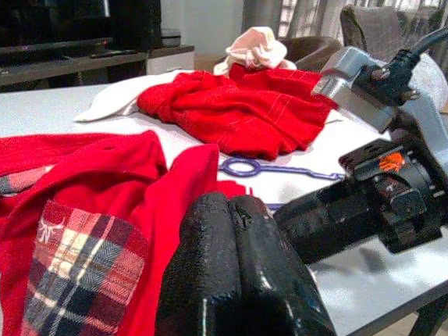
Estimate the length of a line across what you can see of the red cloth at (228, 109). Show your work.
Physical size ≈ 29.7 cm
Opposite edges: (137, 100), (324, 119)
Apparent size = √((324 - 137)² + (119 - 100)²) = 188 px
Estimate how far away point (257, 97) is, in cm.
43.4
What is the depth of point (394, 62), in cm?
14.7
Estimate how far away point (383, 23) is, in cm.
110.2
